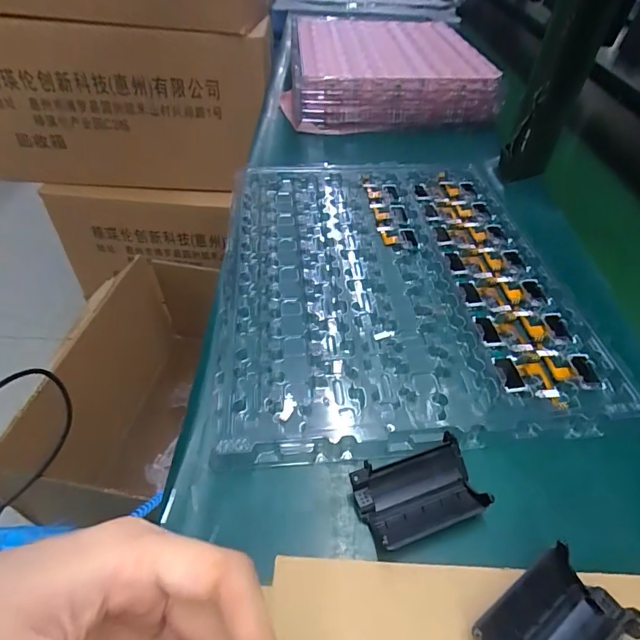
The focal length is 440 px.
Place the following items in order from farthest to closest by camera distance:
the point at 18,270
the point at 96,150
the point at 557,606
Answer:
1. the point at 18,270
2. the point at 96,150
3. the point at 557,606

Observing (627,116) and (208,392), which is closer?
(208,392)

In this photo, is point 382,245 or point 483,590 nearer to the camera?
point 483,590

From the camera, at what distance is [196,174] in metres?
0.85

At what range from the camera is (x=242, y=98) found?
890 mm

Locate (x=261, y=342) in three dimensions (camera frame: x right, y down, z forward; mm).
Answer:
(-46, 18, 346)

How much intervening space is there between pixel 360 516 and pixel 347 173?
40.2 cm

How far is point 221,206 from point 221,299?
1.749 feet

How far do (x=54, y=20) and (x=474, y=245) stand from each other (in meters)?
0.76

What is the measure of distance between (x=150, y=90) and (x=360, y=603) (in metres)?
0.79

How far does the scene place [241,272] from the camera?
0.40 metres

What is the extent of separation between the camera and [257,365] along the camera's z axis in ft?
1.09

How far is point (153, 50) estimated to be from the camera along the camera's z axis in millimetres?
760

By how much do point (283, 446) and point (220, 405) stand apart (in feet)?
0.18

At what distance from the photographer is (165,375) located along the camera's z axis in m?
0.93

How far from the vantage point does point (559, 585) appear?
0.724 feet

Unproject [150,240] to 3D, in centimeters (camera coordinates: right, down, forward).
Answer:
(-33.8, -16.0, 89.0)

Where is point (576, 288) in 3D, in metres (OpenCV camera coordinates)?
(0.236, -0.029, 0.396)

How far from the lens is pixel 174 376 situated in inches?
36.71

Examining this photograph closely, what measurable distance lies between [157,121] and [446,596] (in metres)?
0.83

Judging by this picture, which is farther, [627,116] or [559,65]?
[627,116]

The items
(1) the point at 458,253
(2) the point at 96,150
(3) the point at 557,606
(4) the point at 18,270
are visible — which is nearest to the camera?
(3) the point at 557,606

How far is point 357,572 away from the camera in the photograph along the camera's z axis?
229 mm
